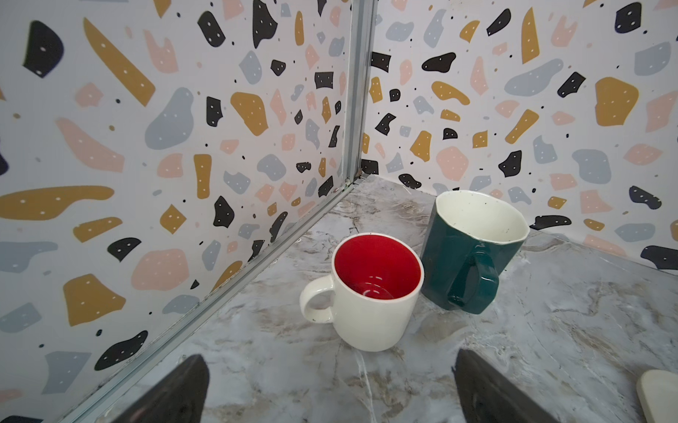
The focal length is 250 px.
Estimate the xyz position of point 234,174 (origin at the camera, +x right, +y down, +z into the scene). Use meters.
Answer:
(-0.135, -0.044, 0.323)

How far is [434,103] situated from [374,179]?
164 mm

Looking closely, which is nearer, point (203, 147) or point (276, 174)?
point (203, 147)

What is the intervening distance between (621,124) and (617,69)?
0.066 meters

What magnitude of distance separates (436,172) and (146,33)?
0.451 meters

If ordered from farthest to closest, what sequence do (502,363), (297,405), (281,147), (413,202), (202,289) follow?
(413,202) → (281,147) → (202,289) → (502,363) → (297,405)

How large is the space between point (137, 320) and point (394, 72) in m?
0.502

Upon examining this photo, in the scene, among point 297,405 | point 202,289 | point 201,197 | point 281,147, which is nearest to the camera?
point 297,405

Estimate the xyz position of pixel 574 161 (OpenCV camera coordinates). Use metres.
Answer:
(0.349, -0.068, 0.382)

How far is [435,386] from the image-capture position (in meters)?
0.224

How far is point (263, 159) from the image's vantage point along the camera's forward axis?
35.7 cm

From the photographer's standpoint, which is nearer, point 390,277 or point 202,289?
point 390,277

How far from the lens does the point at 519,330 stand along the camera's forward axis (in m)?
0.273

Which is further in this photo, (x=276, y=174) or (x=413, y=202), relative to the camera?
(x=413, y=202)

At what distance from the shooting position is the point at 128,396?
0.202m

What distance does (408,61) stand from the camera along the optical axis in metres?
0.435

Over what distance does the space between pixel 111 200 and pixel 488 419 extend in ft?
0.968

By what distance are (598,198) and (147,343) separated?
2.108 ft

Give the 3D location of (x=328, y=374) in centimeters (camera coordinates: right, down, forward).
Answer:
(-1.0, 14.3, 22.6)

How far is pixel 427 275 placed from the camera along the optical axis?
10.84 inches

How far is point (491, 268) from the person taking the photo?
0.208 meters

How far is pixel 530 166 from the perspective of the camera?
1.350 ft

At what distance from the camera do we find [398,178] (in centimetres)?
53.7
